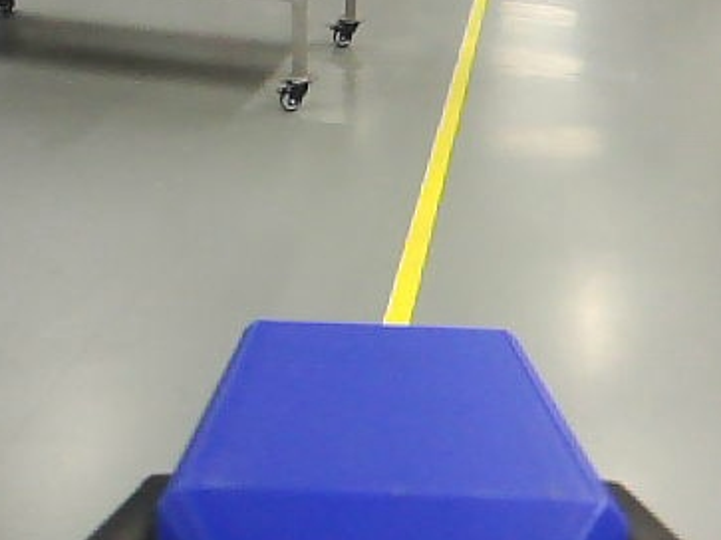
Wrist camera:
- does the point at (358, 134) exceed 5 m in distance from the camera
(yes/no)
- no
- does the point at (275, 507) exceed 0.07 m in distance from the camera
(yes/no)
- yes
- does the point at (217, 411) exceed 0.08 m in distance from the camera
(yes/no)
- yes
